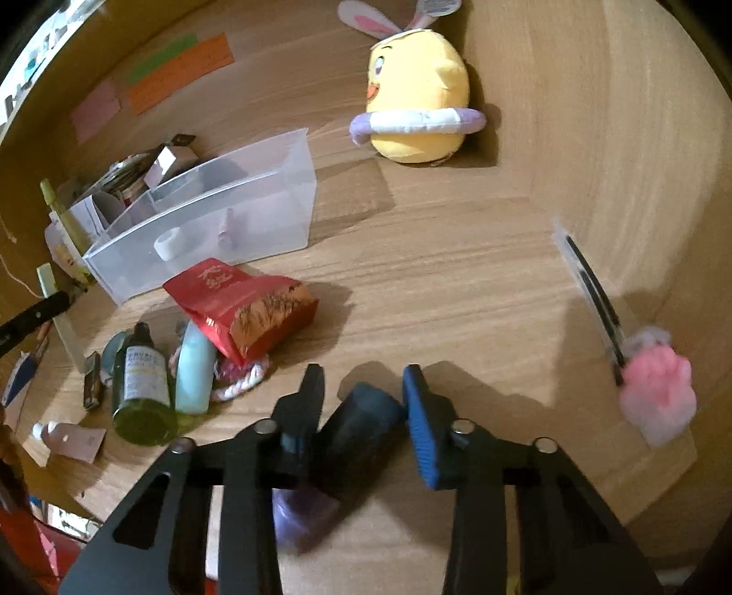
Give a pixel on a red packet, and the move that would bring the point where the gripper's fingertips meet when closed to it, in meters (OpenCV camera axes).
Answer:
(243, 307), offset (-0.062, -0.035, 0.009)

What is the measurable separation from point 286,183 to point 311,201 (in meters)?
0.09

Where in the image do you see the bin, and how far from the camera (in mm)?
[256, 220], 205 mm

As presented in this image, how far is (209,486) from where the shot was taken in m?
0.06

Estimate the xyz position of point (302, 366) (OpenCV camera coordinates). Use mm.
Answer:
(-32, 34, 150)

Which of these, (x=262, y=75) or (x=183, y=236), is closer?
(x=183, y=236)

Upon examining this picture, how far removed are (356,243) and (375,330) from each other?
0.09 metres

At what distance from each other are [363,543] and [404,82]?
13.99 inches

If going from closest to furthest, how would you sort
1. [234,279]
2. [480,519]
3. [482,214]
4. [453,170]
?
[480,519], [234,279], [482,214], [453,170]

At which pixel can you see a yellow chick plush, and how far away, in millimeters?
(417, 92), 224 millimeters

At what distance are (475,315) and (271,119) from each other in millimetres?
420

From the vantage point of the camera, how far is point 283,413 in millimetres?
85

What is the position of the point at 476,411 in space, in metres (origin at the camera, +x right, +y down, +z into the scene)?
(0.052, 0.049, 0.114)

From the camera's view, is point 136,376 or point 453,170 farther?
point 453,170

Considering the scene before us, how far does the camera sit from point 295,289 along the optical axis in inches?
6.19

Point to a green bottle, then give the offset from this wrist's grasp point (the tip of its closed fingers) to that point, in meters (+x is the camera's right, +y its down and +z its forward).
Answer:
[142,385], offset (-0.117, 0.007, -0.017)

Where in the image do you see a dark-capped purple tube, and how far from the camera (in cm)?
(366, 421), 10.1 cm

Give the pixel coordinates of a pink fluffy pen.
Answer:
(659, 394)

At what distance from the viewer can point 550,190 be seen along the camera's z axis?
0.19 meters

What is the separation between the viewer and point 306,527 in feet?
0.26

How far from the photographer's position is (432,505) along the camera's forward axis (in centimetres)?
8.9

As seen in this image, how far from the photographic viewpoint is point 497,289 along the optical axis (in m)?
0.16

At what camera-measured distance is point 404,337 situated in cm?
15.1
